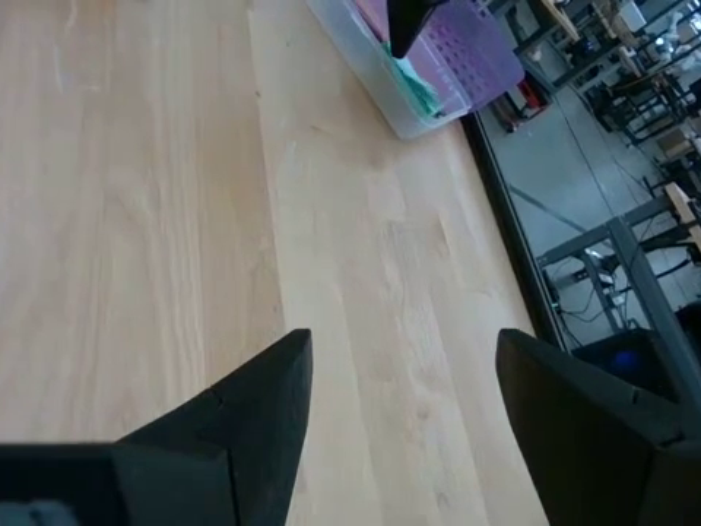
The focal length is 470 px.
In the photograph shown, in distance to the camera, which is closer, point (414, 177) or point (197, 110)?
point (197, 110)

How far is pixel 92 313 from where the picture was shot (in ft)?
0.636

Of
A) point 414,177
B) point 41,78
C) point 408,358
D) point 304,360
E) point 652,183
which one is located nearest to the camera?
point 304,360

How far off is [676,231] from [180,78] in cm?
269.8

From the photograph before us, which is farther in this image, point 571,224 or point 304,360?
point 571,224

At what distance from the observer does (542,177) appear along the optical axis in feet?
11.764

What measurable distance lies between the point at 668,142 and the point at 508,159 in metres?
2.642

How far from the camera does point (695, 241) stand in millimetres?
2187

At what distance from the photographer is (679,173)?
15.461 feet

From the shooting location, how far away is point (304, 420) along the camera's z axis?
0.097 metres

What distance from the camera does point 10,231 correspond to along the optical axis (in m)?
0.186

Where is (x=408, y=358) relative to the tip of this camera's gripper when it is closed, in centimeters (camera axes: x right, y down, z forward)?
(2.6, 4.5, 20.8)

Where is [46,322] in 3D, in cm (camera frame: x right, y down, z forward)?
(-11.6, 2.3, 18.1)

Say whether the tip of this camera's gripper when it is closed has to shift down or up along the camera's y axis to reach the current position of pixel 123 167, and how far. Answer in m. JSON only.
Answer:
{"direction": "up", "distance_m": 0.066}

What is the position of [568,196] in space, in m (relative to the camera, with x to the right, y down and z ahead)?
(1.797, -0.547, 3.860)

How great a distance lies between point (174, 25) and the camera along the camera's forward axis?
0.303 meters

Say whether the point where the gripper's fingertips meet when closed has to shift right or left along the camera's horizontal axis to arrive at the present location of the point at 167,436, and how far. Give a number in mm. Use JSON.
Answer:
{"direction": "left", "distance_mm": 36}

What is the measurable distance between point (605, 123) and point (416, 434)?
18.520 ft

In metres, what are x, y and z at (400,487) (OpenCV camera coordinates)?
(0.028, 0.126, 0.264)

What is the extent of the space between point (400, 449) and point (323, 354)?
0.242 ft

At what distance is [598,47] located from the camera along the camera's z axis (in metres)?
3.442

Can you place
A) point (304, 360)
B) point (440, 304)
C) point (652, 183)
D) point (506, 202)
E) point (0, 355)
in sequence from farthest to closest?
point (652, 183)
point (506, 202)
point (440, 304)
point (0, 355)
point (304, 360)

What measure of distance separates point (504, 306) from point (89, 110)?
0.365 meters

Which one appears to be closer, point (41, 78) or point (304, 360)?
point (304, 360)

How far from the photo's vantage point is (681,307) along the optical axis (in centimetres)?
274.6

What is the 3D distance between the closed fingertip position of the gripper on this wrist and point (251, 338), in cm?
14.7

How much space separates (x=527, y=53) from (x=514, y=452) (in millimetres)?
3429
